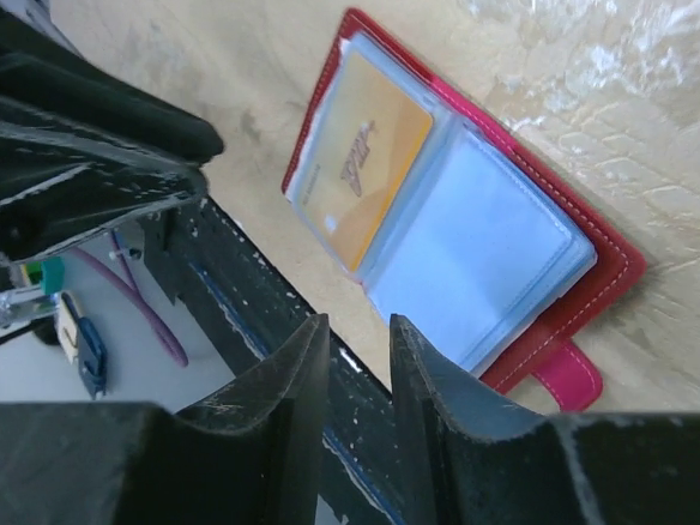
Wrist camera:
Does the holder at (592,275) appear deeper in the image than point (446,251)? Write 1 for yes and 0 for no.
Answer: 0
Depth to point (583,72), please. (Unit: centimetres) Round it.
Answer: About 14 centimetres.
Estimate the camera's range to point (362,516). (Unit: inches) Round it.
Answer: About 11 inches.
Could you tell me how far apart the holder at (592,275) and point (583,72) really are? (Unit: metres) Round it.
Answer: About 0.06 metres.
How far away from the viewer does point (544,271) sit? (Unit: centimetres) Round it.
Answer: About 15 centimetres.
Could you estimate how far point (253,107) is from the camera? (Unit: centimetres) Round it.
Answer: About 28 centimetres.
